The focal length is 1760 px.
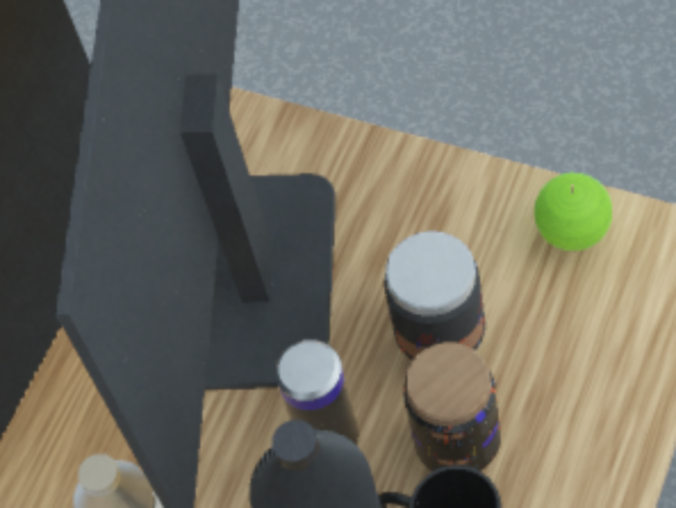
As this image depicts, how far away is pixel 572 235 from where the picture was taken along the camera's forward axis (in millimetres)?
1546

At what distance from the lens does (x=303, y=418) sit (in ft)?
4.711

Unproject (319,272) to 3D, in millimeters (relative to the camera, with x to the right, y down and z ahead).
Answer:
(-16, 16, 1603)

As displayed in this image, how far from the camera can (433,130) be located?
2677 mm

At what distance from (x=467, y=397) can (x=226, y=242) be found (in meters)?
0.256

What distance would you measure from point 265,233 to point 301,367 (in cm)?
20.2

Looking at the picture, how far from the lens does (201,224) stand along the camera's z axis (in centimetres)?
144.2

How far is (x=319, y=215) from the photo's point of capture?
163.4cm

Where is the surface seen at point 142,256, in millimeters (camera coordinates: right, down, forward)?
(-136, 1, 1244)

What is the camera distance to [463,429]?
1410 millimetres

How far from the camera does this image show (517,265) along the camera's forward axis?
159.1 centimetres

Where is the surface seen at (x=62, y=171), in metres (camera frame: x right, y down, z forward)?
(-0.282, -0.084, 1.839)

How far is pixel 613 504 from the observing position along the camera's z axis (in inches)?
57.59

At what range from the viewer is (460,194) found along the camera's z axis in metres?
1.637
